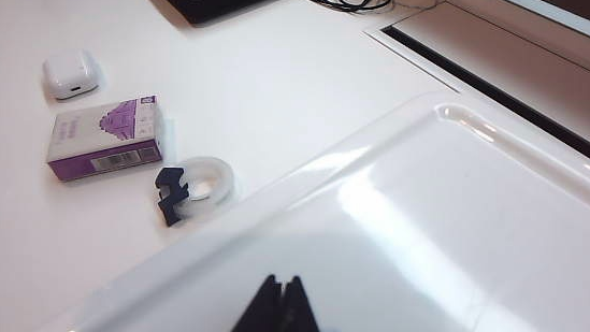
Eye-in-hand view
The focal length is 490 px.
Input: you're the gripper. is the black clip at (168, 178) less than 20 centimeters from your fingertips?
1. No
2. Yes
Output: 1
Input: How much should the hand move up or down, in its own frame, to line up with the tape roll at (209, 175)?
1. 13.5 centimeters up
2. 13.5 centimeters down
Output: 2
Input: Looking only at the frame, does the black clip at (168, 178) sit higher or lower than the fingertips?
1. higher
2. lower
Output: 1
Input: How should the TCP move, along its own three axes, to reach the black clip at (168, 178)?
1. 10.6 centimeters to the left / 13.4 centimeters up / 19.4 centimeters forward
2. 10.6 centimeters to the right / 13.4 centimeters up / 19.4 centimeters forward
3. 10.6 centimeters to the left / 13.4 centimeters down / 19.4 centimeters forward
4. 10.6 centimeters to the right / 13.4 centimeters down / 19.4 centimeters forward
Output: 3
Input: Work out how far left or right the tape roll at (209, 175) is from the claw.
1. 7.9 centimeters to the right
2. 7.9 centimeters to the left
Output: 2
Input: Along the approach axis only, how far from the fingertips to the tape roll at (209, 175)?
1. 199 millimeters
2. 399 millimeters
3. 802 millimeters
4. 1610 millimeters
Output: 1
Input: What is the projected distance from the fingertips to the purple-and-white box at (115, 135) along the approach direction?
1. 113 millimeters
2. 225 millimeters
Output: 2
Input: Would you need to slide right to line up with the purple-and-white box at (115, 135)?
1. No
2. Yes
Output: 1
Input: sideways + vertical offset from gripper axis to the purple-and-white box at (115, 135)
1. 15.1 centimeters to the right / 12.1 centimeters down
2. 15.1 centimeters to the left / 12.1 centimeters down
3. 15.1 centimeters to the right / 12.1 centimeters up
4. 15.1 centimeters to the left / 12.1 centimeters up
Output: 2
